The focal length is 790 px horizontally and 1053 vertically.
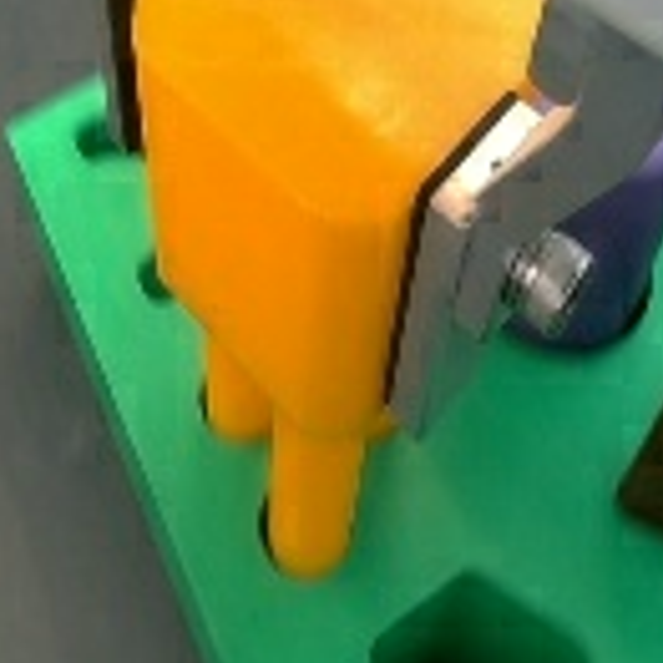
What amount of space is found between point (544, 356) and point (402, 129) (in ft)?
0.378

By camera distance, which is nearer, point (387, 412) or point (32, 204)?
point (387, 412)

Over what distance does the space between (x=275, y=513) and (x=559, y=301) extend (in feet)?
0.263

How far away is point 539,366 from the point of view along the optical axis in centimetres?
21.1

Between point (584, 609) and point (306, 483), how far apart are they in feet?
0.227

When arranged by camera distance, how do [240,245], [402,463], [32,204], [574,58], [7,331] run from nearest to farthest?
[574,58] → [240,245] → [402,463] → [32,204] → [7,331]

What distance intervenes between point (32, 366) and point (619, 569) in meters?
0.187

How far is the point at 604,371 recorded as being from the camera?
0.211 m

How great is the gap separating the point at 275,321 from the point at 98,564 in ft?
0.425

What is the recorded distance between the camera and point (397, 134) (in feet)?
0.360

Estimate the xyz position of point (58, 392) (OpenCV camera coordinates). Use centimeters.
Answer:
(-9.2, 1.5, 25.8)

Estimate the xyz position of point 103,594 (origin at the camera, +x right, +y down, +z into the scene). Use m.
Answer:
(-0.068, 0.059, 0.227)

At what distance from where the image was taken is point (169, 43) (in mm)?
123

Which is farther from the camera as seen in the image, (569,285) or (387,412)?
(387,412)

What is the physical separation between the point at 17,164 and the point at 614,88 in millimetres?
196

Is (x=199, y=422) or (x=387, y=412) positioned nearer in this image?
(x=387, y=412)

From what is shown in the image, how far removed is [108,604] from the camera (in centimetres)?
22.6

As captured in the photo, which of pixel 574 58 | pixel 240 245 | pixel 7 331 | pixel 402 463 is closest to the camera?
pixel 574 58

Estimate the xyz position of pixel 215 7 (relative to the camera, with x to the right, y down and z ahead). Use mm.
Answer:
(-18, -38, 123)

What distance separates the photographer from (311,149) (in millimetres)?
113

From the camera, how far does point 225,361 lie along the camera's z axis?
0.600 ft

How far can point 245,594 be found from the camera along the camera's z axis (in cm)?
17.7

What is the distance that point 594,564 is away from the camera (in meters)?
0.186
